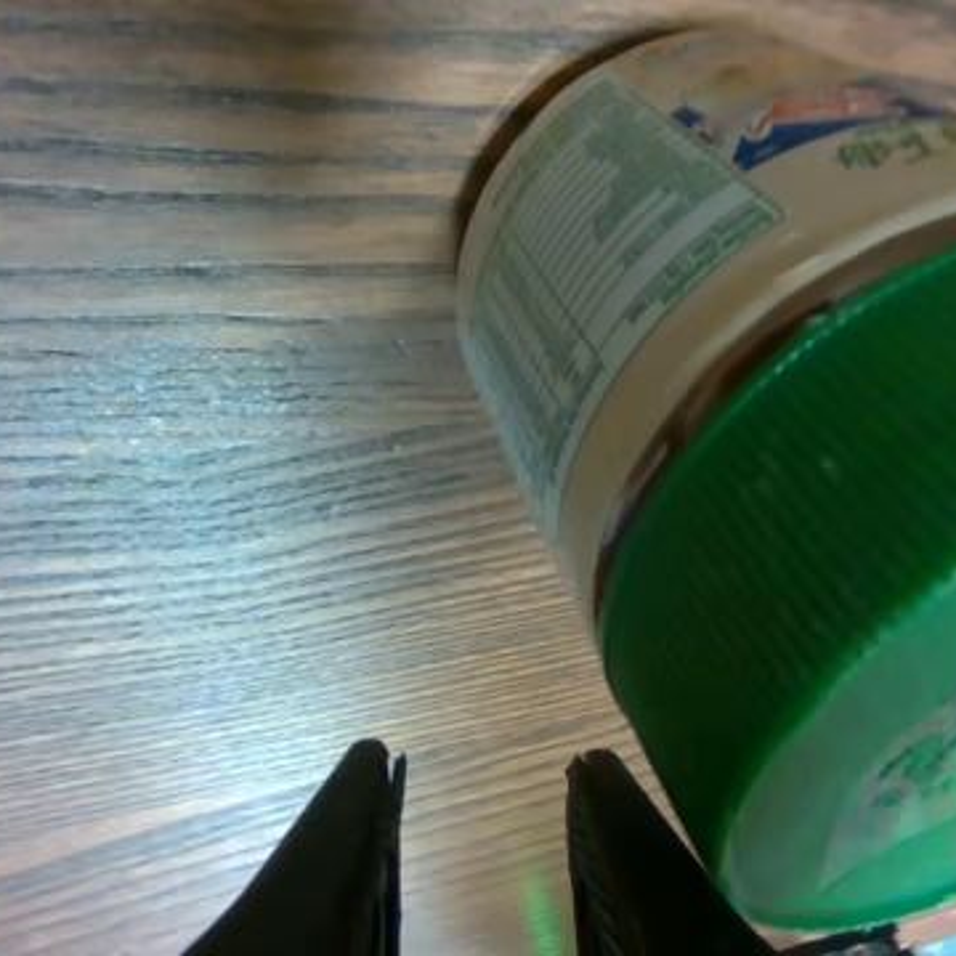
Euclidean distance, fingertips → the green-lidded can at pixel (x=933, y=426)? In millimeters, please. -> 60 mm.
